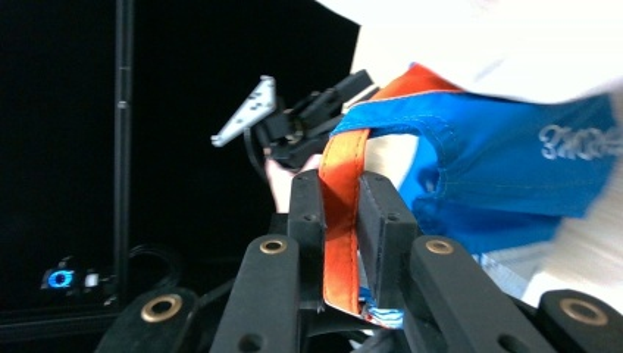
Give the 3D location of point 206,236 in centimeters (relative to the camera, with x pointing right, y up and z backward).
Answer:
(-40.9, -23.4, -125.0)

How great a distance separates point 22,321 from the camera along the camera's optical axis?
999 mm

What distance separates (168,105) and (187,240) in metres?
0.516

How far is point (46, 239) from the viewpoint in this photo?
3.449 feet

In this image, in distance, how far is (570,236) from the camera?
0.201 m

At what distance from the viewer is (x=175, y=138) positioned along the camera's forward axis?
3.539 ft

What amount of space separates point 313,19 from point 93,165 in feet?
2.892

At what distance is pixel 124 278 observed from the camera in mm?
1108

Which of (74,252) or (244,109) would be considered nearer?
(244,109)

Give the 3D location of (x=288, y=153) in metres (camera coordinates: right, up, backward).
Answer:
(-0.024, 0.024, -0.341)

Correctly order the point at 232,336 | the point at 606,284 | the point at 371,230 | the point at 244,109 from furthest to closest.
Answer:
the point at 244,109
the point at 606,284
the point at 371,230
the point at 232,336

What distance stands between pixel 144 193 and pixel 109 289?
14.92 inches

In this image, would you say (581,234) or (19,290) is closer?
(581,234)

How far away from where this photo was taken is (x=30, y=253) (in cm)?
104.8

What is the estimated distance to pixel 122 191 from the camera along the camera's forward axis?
1034 mm

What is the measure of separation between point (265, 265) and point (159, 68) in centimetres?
109.2

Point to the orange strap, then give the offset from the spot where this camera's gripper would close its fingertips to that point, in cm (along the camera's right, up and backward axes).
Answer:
(338,214), offset (0.1, -0.7, -0.4)

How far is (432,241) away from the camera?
0.074m
